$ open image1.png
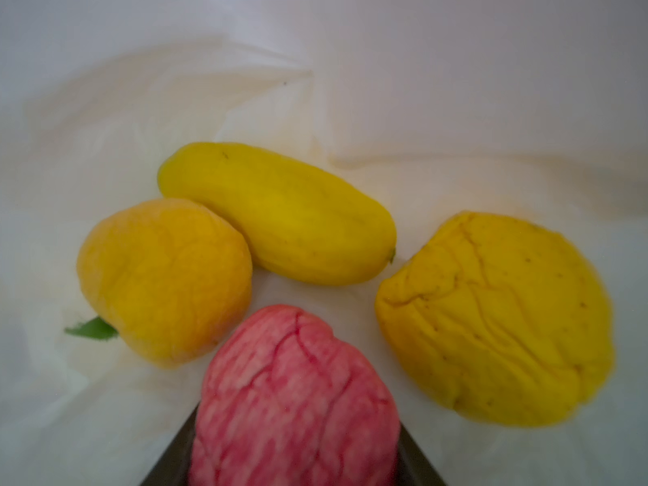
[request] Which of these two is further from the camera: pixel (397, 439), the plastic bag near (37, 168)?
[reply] The plastic bag near (37, 168)
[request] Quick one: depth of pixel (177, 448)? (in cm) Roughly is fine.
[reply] Roughly 6cm
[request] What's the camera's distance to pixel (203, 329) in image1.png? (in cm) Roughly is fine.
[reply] Roughly 9cm
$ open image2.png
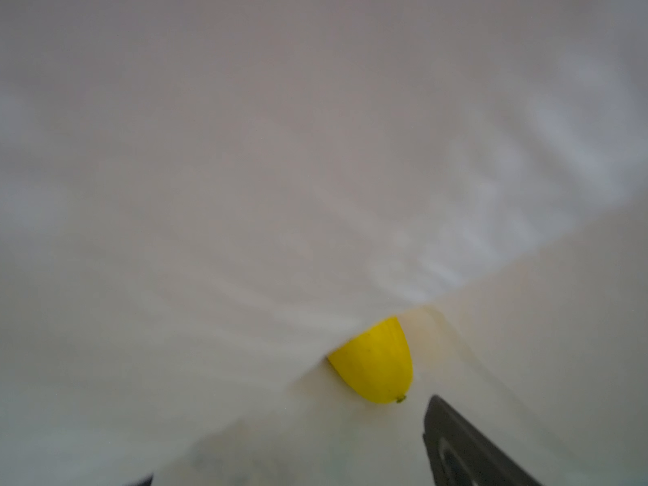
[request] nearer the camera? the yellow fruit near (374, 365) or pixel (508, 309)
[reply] The yellow fruit near (374, 365)
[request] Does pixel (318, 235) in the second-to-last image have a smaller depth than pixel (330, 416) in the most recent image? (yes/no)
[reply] Yes
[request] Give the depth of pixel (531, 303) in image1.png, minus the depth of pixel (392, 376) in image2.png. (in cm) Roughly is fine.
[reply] -9cm
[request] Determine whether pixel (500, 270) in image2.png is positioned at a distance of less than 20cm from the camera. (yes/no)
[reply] No
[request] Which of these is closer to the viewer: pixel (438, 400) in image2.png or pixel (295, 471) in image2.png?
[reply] Pixel (438, 400) in image2.png
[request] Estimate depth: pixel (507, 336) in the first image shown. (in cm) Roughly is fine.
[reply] Roughly 8cm
